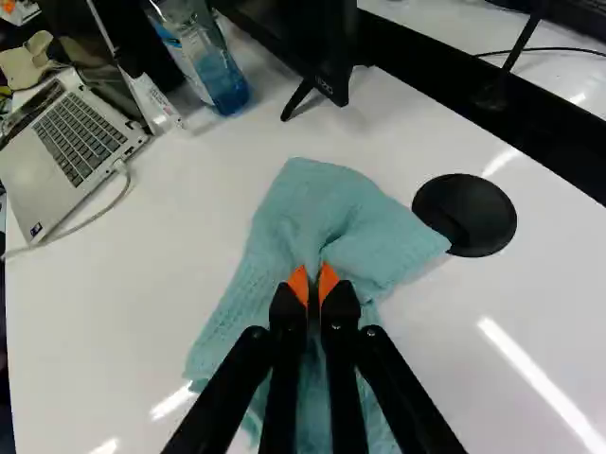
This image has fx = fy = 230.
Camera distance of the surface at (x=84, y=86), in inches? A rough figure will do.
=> about 17 inches
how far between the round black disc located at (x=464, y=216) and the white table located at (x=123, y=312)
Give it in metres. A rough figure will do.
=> about 0.36 metres
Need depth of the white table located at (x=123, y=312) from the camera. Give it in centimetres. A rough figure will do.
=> about 24 centimetres
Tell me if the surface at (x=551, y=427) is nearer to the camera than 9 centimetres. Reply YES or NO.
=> NO
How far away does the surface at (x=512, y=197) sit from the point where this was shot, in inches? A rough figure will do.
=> about 8 inches
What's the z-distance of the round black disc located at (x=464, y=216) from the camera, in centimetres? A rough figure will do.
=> about 21 centimetres
